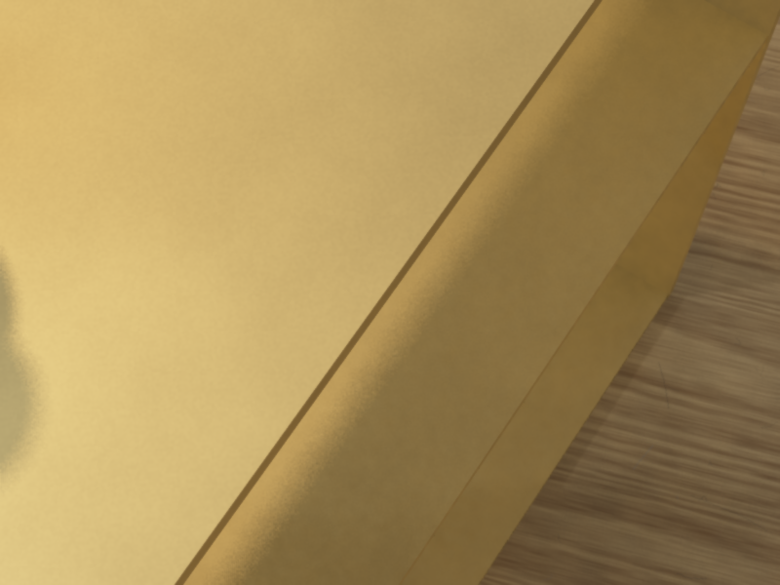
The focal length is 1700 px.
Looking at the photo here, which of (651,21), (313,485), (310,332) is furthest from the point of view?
(651,21)

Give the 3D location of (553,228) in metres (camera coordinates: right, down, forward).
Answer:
(0.056, -0.022, 0.580)

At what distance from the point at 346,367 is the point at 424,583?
0.844 feet

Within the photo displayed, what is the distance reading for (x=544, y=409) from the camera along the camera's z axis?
823 millimetres

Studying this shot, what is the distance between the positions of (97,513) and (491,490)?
53.6 cm

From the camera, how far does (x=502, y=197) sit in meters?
0.585

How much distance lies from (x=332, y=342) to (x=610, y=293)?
0.562 metres

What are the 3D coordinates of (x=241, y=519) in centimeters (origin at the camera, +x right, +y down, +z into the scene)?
(-4.8, 7.3, 54.5)

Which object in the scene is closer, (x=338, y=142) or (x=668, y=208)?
(x=338, y=142)

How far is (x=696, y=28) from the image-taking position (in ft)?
1.994

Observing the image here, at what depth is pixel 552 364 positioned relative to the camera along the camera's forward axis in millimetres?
831

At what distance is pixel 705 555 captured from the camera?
0.802 metres

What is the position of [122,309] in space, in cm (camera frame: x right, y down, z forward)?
(-4.7, 0.3, 29.8)

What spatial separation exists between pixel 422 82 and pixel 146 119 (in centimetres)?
5.1

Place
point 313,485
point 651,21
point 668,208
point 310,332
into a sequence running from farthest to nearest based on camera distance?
point 668,208
point 651,21
point 313,485
point 310,332

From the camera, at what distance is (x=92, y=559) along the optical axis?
282 millimetres

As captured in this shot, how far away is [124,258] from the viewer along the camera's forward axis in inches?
11.88

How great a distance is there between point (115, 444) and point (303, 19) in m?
0.088

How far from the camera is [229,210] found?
30.5cm

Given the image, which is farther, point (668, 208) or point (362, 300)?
point (668, 208)

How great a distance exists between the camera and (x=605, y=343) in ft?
2.739

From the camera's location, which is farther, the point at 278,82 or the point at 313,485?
the point at 313,485

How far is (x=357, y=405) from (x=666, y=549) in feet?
0.967
